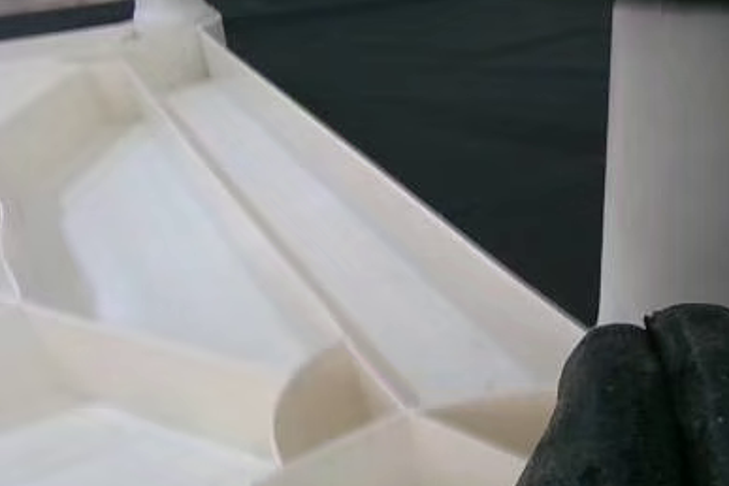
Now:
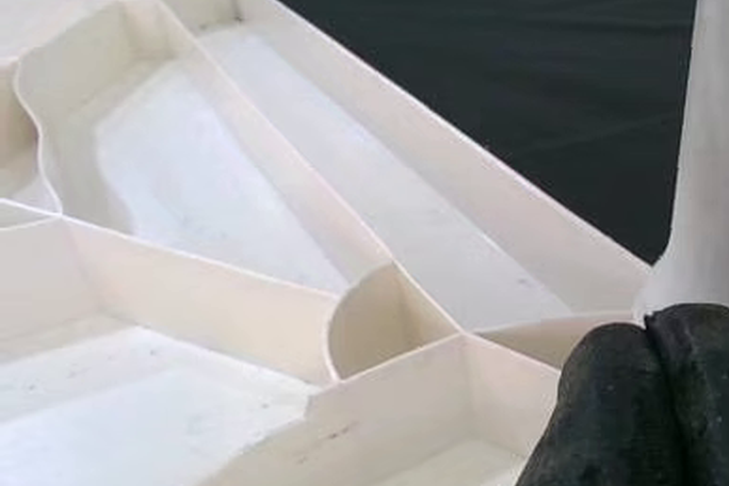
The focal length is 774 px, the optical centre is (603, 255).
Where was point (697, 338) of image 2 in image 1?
on the gripper
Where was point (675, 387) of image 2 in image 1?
on the gripper
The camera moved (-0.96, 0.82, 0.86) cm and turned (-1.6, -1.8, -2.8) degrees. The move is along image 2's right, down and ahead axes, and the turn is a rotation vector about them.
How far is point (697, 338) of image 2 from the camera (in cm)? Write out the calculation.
Same point in image 1: it moves with the camera, so can't triangulate
Estimated depth ~ 8.3 cm
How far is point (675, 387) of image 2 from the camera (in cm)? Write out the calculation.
Same point in image 1: it moves with the camera, so can't triangulate
Estimated depth ~ 7.7 cm
